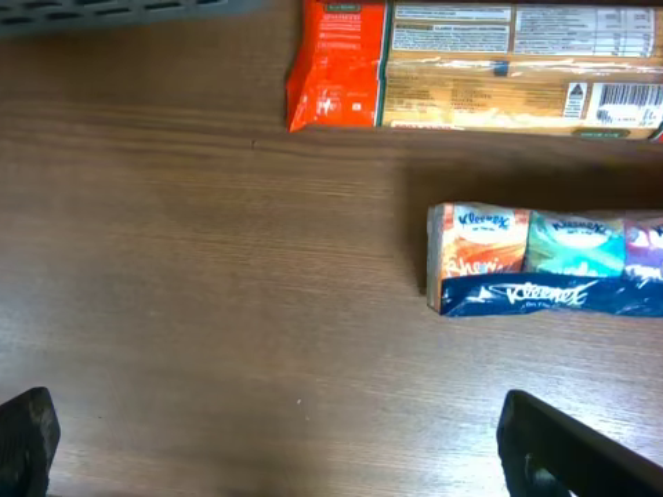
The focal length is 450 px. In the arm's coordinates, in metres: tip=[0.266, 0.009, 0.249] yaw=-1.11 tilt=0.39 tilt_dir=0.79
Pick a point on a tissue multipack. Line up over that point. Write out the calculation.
Tissue multipack: pixel (572, 262)
Where the gripper would land: (324, 273)
Gap right in the image ≈ 0.147 m
Gap up in the image ≈ 0.017 m
Image right, in the arm's axes = (cos(yaw), sin(yaw)) = (cos(-1.11), sin(-1.11)) = (0.445, -0.896)
Image up, in the arm's axes = (-sin(yaw), cos(yaw)) = (0.896, 0.445)
Move = gap right × image right + gap up × image up = 0.147 × (0.445, -0.896) + 0.017 × (0.896, 0.445) = (0.081, -0.124) m
Target = tip + move = (0.266, 0.009) + (0.081, -0.124) = (0.347, -0.115) m
Length of the move = √(0.081² + (-0.124)²) = 0.148 m
Already lined up (within 0.02 m)? 0.148 ≥ 0.02, so no
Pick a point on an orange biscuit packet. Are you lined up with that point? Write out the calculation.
Orange biscuit packet: pixel (491, 62)
Where the gripper would land: (324, 273)
Gap right in the image ≈ 0.109 m
Gap up in the image ≈ 0.147 m
Image right, in the arm's axes = (cos(yaw), sin(yaw)) = (cos(-1.11), sin(-1.11)) = (0.445, -0.896)
Image up, in the arm's axes = (-sin(yaw), cos(yaw)) = (0.896, 0.445)
Move = gap right × image right + gap up × image up = 0.109 × (0.445, -0.896) + 0.147 × (0.896, 0.445) = (0.180, -0.032) m
Target = tip + move = (0.266, 0.009) + (0.180, -0.032) = (0.446, -0.023) m
Length of the move = √(0.180² + (-0.032)²) = 0.183 m
Lined up (within 0.02 m)? 0.183 ≥ 0.02, so no
